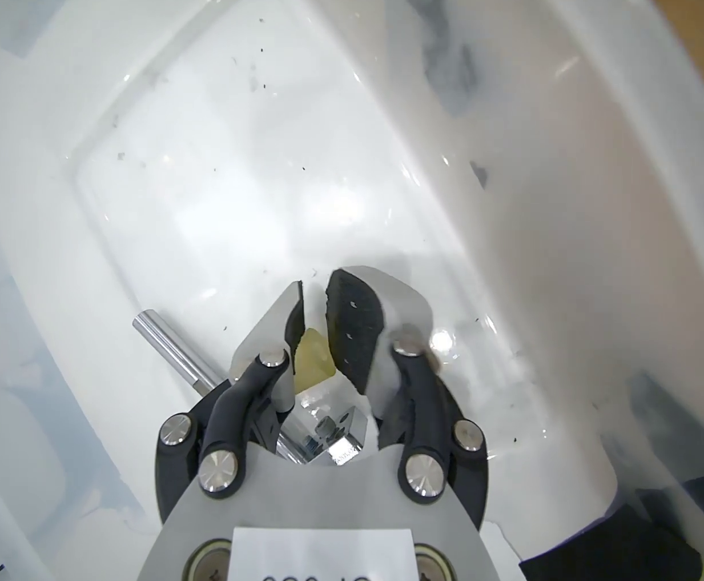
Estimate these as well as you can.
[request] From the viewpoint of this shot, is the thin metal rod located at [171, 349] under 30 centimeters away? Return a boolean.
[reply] true
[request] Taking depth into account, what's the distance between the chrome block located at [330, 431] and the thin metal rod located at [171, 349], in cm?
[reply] approx. 10.2 centimeters
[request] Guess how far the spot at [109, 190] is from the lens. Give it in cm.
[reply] approx. 15.2 centimeters
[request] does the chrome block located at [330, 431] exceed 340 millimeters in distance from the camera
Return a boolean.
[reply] false
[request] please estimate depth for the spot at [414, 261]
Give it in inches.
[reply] approx. 4.8 inches
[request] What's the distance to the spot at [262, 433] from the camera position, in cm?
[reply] approx. 7.7 centimeters
